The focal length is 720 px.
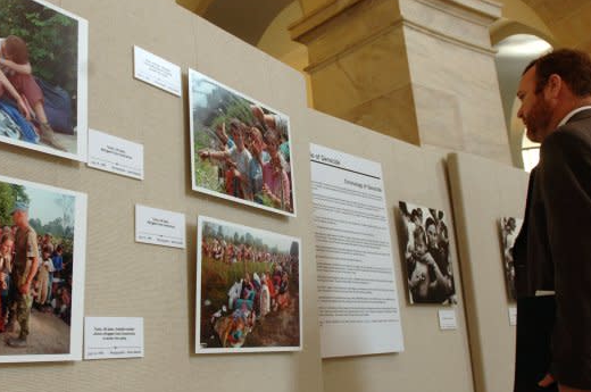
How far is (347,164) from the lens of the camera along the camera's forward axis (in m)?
3.79

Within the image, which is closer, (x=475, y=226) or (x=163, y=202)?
(x=163, y=202)

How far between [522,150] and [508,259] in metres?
12.4

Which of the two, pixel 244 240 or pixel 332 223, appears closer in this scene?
pixel 244 240

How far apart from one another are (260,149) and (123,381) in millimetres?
1111

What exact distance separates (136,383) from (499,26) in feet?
35.1

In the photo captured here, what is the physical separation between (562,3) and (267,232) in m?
7.16

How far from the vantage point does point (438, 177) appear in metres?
4.56

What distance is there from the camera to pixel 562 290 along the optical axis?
7.81ft

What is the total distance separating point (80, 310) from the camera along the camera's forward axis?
1.98 meters

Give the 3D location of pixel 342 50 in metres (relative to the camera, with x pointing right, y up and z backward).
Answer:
(0.40, 1.24, -6.13)

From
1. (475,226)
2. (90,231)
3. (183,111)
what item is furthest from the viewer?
(475,226)

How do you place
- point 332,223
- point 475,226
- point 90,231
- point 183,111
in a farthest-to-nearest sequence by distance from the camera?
point 475,226, point 332,223, point 183,111, point 90,231

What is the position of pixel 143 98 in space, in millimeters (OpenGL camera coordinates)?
(-514, 331, -2401)

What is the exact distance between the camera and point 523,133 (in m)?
15.5

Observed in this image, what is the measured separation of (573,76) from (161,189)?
1704mm

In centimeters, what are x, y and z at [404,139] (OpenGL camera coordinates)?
(82, 43, -552)

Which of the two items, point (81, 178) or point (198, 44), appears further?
point (198, 44)

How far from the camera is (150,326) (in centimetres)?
222

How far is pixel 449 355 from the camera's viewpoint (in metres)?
4.18

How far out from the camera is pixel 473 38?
6.32 meters

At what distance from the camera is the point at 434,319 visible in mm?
4146

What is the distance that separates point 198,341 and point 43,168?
768 millimetres
